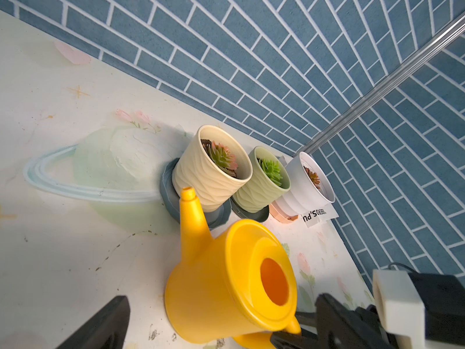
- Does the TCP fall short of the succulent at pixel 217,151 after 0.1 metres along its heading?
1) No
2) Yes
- 2
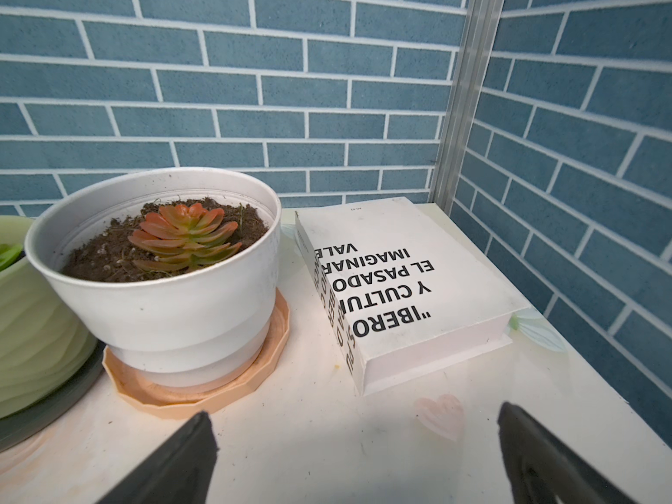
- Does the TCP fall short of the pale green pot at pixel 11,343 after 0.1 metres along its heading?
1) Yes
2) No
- 2
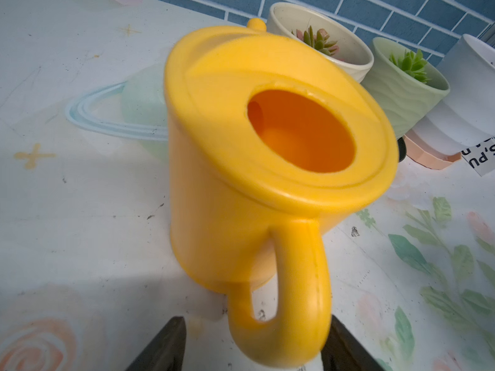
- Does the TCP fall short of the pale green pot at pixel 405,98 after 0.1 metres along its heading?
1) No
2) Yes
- 2
